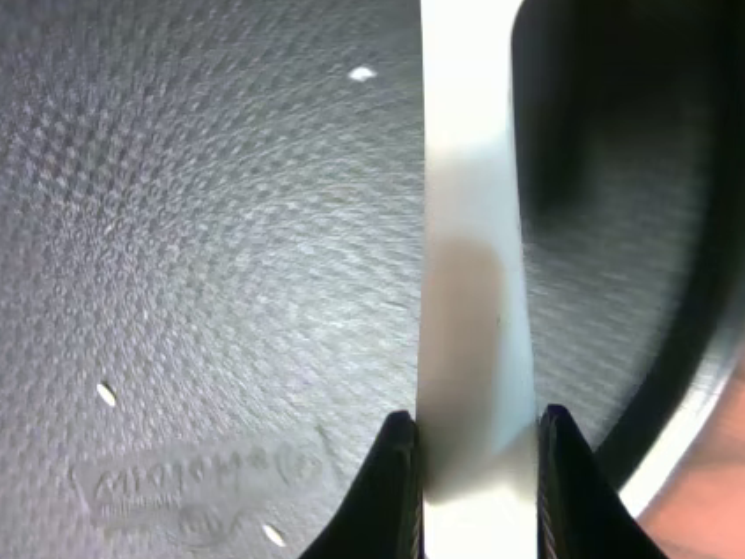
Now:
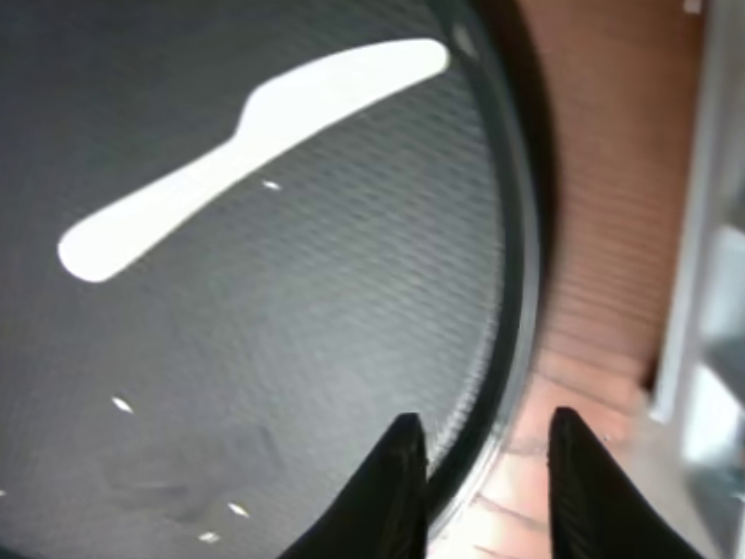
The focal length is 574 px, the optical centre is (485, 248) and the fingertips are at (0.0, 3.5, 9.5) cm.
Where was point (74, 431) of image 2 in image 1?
[40, 428]
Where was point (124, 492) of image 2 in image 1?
[113, 510]
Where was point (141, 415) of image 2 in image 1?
[139, 408]
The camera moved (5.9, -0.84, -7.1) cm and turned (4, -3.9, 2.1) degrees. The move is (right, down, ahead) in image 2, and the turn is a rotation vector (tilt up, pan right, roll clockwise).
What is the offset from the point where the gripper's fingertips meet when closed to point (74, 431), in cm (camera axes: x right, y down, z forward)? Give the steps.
Same point in image 1: (40, 428)
Lens distortion: small
Corrected for the turn = (40, 428) rotated by (-4, 3.9, -2.1) degrees = (97, 478)
Shift in y = 478 - 431 = 47 px
Pixels from centre = 478 - 248 = 230 px
Depth = (focal length * move down - pixels from centre * move ahead) / shift = (574 * (-0.84) - 230 * (-7.1)) / 47 = (-482.16 - (-1633)) / 47 = 1150.84 / 47 = 24.5 cm
Right of the camera: about -17.8 cm
Down from the camera: about 7.9 cm
Offset = (right, down, depth) - fingertips = (-17.8, 7.9, 24.5) - (0.0, 3.5, 9.5) = (-17.8, 4.4, 15.0) cm
Between the fingers? no
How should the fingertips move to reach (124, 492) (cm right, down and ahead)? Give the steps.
Same point in image 1: (113, 510)
Lens distortion: small
Corrected for the turn = (113, 510) rotated by (-4, 3.9, -2.1) degrees = (165, 561)
Shift in y = 561 - 492 = 69 px
Pixels from centre = 561 - 248 = 313 px
Depth = (focal length * move down - pixels from centre * move ahead) / shift = (574 * (-0.84) - 313 * (-7.1)) / 69 = (-482.16 - (-2222.3)) / 69 = 1740.14 / 69 = 25.2 cm
Right of the camera: about -16.1 cm
Down from the camera: about 10.9 cm
Offset = (right, down, depth) - fingertips = (-16.1, 10.9, 25.2) - (0.0, 3.5, 9.5) = (-16.1, 7.4, 15.7) cm
Between the fingers? no
